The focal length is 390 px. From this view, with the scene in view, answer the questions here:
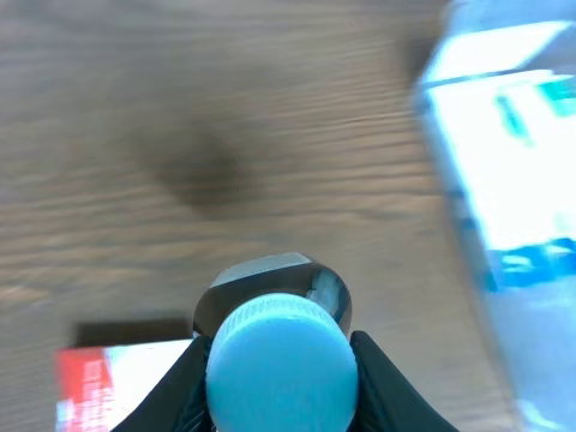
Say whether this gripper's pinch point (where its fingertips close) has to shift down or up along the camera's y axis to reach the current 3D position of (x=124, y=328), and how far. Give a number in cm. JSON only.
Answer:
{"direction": "down", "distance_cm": 4.6}

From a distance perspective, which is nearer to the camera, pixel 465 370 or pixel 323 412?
pixel 323 412

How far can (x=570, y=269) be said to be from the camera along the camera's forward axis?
29.5 cm

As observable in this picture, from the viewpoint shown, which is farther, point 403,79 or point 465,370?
point 403,79

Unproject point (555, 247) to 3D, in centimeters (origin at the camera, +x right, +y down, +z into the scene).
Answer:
(19.8, 2.4, 29.6)

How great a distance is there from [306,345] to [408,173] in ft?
0.939

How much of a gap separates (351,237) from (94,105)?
0.776 feet

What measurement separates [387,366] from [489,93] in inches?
12.15

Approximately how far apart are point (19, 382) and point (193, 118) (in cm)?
23.1

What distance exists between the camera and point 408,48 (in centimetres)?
37.0

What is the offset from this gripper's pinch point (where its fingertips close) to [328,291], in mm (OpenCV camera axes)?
(16, -14, 11)

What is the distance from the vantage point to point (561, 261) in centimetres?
29.5

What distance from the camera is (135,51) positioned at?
332 mm

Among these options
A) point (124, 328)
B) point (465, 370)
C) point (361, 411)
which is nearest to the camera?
point (361, 411)

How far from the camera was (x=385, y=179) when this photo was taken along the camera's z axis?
331mm

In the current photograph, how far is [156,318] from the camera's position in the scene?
10.94 inches

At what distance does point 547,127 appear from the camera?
310mm

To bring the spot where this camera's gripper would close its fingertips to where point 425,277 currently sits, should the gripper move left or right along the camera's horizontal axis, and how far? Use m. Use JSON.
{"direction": "right", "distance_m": 0.114}

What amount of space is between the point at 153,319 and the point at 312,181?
16.3 cm

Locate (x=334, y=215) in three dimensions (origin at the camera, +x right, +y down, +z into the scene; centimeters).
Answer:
(3.7, 0.0, 31.7)

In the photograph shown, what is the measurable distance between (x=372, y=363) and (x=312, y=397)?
13mm

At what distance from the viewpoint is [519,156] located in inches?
12.05

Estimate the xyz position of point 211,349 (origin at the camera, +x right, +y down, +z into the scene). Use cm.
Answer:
(-1.6, 2.9, 8.2)

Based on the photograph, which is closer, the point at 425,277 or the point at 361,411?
the point at 361,411

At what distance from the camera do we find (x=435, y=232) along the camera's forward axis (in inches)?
12.78

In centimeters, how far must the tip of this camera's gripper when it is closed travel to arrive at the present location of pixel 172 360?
17.3

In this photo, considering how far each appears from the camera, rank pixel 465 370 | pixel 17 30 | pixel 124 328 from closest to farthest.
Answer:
pixel 124 328
pixel 465 370
pixel 17 30
